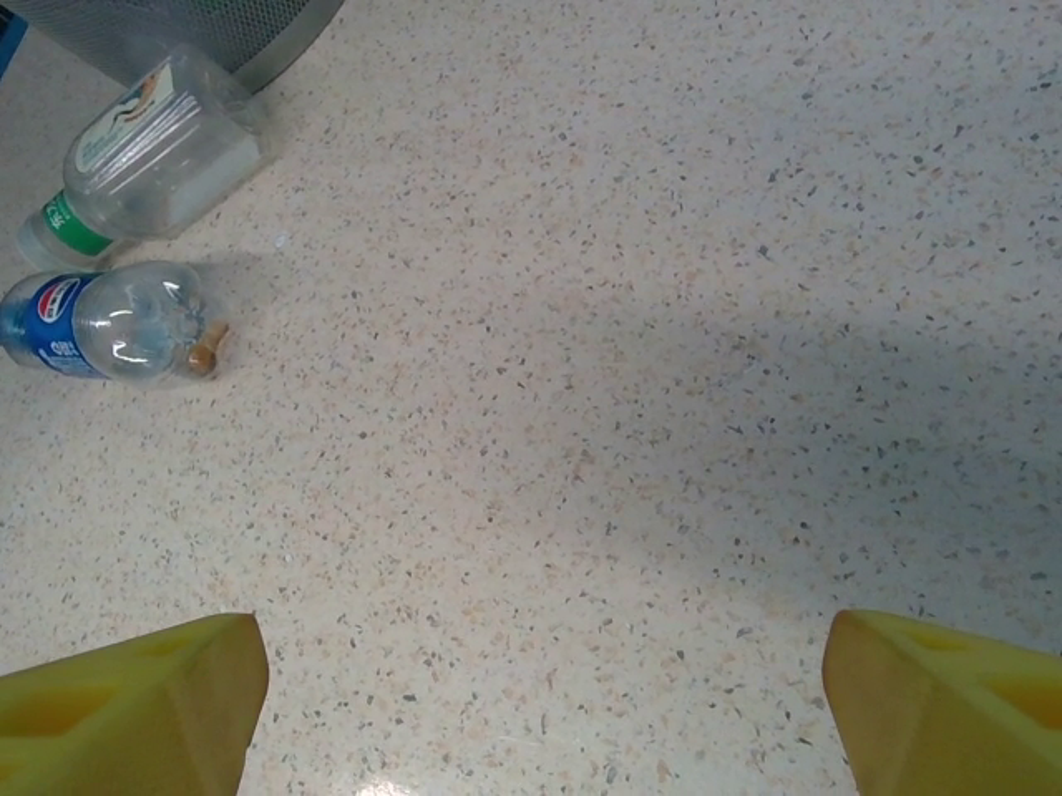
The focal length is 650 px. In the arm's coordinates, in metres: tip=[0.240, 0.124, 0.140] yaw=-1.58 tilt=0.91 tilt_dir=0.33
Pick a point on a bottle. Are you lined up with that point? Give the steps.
Bottle: at (175, 145)
Spot straight below the gripper: (705, 653)
Offset right in the image ≈ -0.244 m
Offset up in the image ≈ 0.256 m
Image right, in the arm's axes = (cos(yaw), sin(yaw)) = (cos(-1.58), sin(-1.58)) = (-0.009, -1.000)
Image up, in the arm's axes = (-sin(yaw), cos(yaw)) = (1.000, -0.009)
Move = offset right * image right + offset up * image up = -0.244 * (-0.009, -1.000) + 0.256 * (1.000, -0.009) = (0.258, 0.242) m
Goal = tip + move = (0.240, 0.124) + (0.258, 0.242) = (0.498, 0.366) m
Length of the move = sqrt(0.258^2 + 0.242^2) = 0.354 m
Lined up (within 0.02 m)? 0.354 >= 0.02, so no
